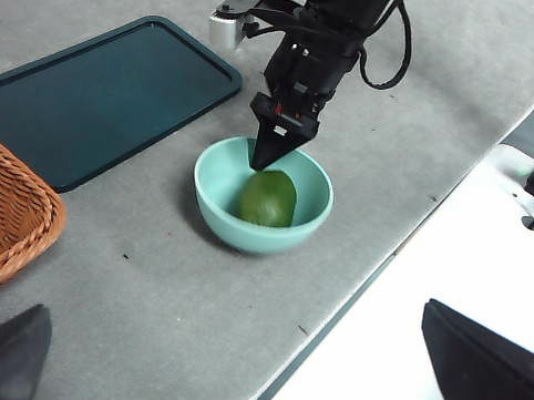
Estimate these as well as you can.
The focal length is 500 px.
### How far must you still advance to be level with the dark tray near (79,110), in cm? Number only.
40.6

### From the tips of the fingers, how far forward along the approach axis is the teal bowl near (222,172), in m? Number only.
0.333

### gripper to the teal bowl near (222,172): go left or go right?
left

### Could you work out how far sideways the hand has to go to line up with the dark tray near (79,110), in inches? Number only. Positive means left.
6.4

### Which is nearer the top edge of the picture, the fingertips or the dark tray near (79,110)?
the dark tray near (79,110)

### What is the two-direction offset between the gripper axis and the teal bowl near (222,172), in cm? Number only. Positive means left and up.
[1.7, -7.1]

